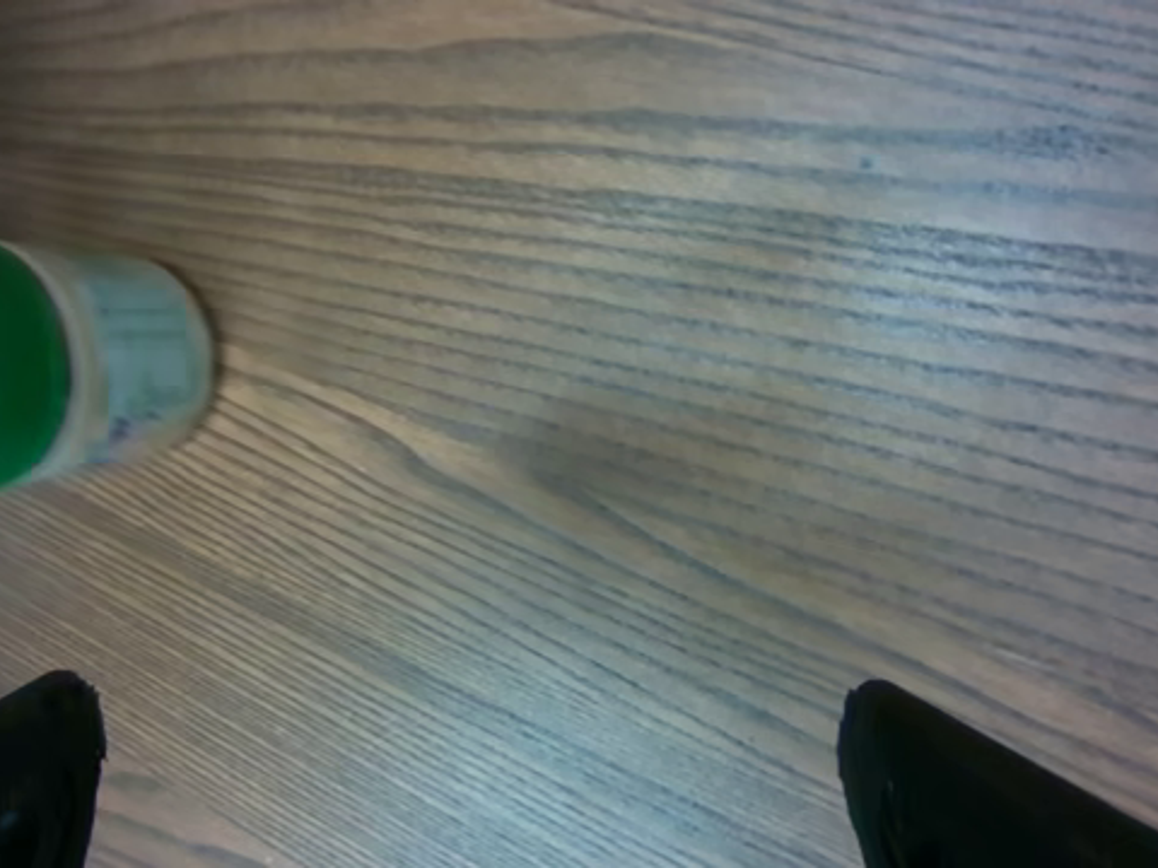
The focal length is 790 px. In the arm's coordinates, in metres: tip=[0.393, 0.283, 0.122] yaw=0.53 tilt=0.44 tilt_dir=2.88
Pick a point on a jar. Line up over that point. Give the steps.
Jar: at (8, 360)
Spot straight below the gripper: (634, 503)
Offset right in the image ≈ -0.139 m
Offset up in the image ≈ 0.038 m
Image right, in the arm's axes = (cos(yaw), sin(yaw)) = (cos(0.53), sin(0.53)) = (0.863, 0.506)
Image up, in the arm's axes = (-sin(yaw), cos(yaw)) = (-0.506, 0.863)
Move = offset right * image right + offset up * image up = -0.139 * (0.863, 0.506) + 0.038 * (-0.506, 0.863) = (-0.139, -0.038) m
New position = tip + move = (0.393, 0.283) + (-0.139, -0.038) = (0.254, 0.245) m
Length of the move = sqrt((-0.139)^2 + (-0.038)^2) = 0.144 m
Lined up to begin with (within 0.02 m)? 0.144 >= 0.02, so no
